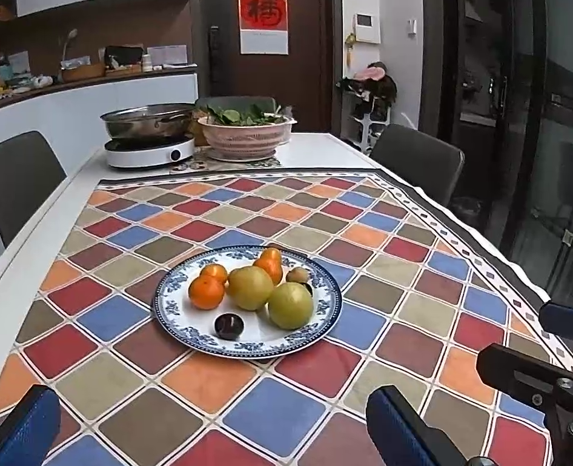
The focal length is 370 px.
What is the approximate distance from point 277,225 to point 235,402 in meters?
0.365

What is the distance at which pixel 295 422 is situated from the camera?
0.937ft

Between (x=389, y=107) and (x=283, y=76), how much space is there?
2.465ft

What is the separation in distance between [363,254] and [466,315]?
183 mm

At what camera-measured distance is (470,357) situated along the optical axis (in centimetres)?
36.8

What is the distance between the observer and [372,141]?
2.323 meters

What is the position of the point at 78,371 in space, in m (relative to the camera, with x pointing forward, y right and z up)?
(0.307, -0.202, -0.134)

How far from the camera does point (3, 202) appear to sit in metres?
0.737

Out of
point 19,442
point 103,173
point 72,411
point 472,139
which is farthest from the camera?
point 472,139

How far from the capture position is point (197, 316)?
392 millimetres

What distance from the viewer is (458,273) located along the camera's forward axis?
0.533 metres

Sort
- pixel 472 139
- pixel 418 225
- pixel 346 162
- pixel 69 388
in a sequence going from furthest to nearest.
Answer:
pixel 472 139 → pixel 346 162 → pixel 418 225 → pixel 69 388

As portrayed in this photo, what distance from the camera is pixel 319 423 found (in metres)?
0.285

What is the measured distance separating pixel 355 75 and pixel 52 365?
2.456 metres

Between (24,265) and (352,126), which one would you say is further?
(352,126)

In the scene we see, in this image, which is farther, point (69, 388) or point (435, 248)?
point (435, 248)

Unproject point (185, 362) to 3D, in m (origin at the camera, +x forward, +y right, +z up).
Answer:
(0.337, -0.096, -0.125)

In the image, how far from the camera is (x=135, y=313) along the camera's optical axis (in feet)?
1.303

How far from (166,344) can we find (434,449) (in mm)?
330

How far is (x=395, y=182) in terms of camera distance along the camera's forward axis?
0.900 meters

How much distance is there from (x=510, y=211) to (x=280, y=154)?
114.7cm

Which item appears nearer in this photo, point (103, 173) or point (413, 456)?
point (413, 456)

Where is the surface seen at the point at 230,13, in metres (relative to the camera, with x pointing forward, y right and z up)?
(2.190, -0.298, 1.491)
